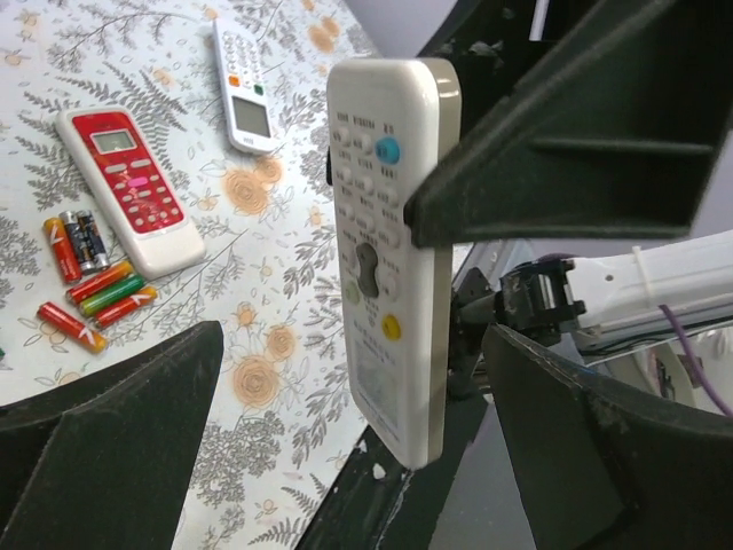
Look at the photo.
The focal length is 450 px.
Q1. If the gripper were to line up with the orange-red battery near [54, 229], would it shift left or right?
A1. Left.

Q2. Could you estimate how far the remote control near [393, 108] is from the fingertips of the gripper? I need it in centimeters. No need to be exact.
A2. 7 centimeters.

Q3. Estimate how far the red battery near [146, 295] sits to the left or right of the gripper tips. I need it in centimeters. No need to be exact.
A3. 15 centimeters to the left.

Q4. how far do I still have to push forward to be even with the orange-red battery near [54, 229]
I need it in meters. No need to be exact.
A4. 0.12 meters.

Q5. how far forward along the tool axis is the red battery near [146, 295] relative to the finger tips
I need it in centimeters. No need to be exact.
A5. 11 centimeters.

